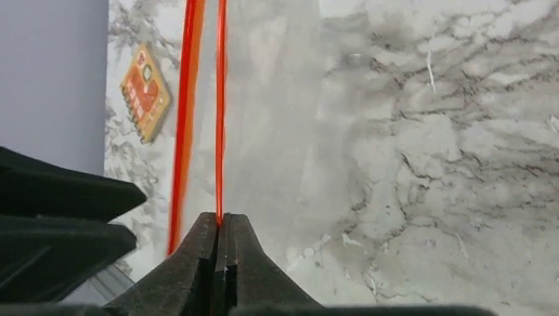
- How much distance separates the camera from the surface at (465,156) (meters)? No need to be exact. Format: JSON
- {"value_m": 0.28}
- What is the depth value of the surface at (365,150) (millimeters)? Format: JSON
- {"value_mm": 337}
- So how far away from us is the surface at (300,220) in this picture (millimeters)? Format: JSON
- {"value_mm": 389}
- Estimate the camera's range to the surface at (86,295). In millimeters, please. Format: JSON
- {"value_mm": 770}
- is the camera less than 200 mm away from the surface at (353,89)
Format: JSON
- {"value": false}
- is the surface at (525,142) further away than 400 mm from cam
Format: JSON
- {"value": false}
